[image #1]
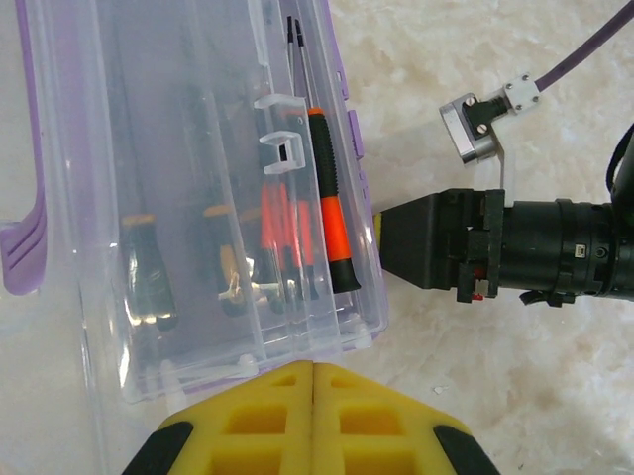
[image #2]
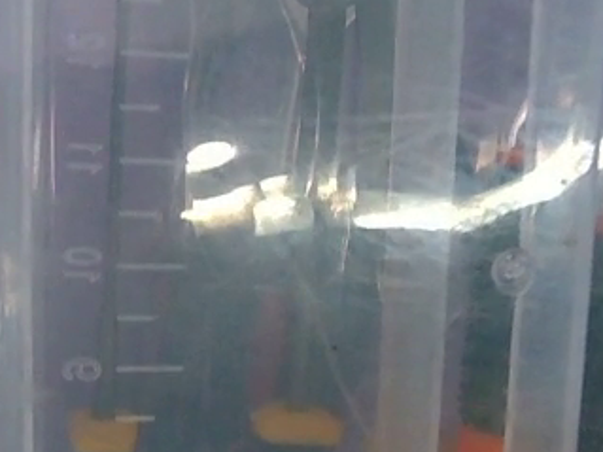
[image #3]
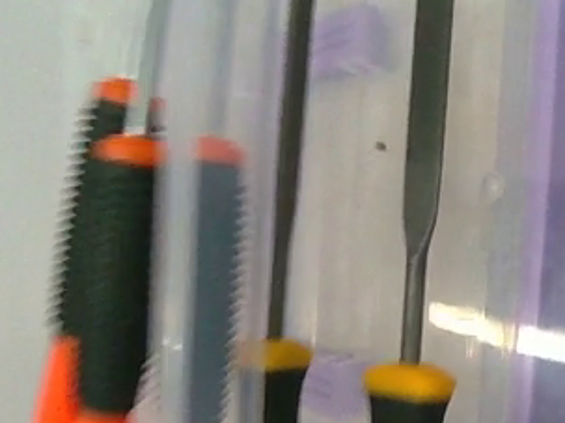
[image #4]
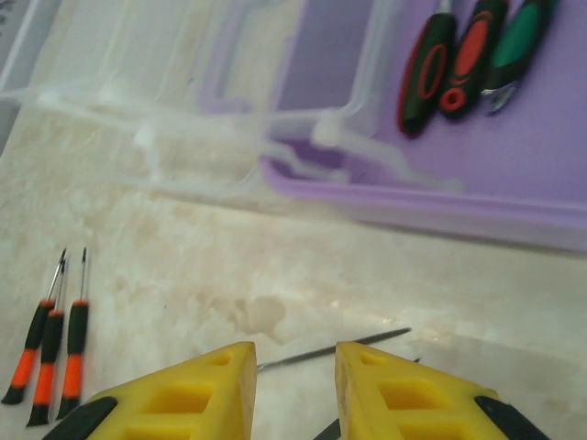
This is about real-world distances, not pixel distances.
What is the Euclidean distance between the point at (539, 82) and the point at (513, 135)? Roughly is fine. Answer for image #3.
16mm
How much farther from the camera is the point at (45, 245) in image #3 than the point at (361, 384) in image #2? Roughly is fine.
266mm
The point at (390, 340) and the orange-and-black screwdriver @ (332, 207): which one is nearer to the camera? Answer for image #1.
the orange-and-black screwdriver @ (332, 207)
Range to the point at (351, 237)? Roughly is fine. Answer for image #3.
245mm
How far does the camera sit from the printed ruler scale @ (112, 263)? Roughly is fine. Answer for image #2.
93mm
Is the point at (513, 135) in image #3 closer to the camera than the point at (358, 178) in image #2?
nope
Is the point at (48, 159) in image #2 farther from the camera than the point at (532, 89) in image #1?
nope
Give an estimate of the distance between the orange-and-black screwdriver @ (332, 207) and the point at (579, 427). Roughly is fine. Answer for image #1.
360mm
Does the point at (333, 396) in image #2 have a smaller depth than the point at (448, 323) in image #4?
yep
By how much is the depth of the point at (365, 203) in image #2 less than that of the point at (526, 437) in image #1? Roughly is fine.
247mm
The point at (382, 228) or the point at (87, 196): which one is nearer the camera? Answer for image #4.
the point at (382, 228)
